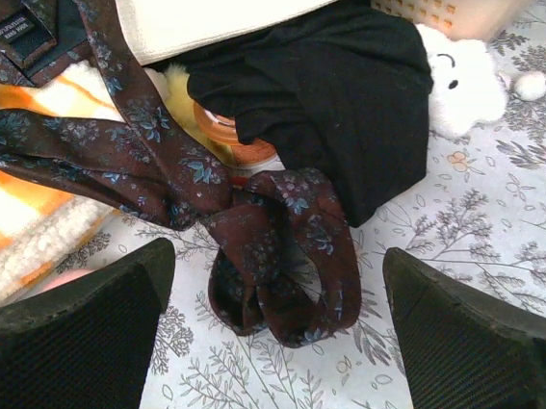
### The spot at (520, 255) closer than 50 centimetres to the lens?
yes

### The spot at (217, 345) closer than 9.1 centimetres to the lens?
no

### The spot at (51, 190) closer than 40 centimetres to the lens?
yes

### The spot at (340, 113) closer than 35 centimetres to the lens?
yes

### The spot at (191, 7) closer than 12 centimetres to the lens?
no

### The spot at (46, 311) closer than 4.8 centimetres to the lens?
no

